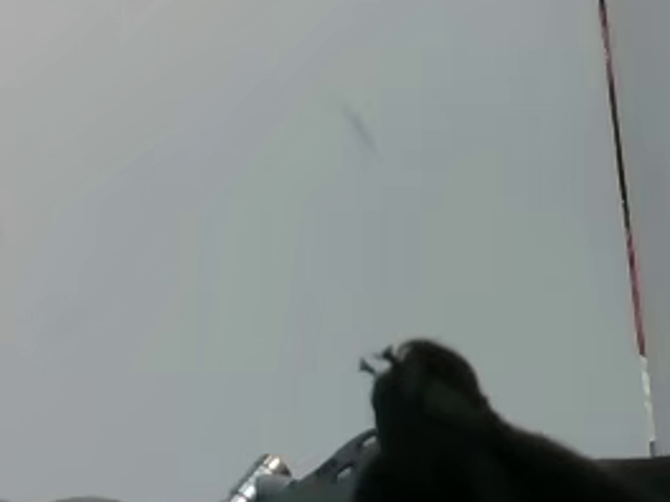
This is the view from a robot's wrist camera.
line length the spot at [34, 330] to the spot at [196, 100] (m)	0.146
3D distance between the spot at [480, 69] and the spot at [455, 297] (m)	0.132
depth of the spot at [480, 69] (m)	0.876
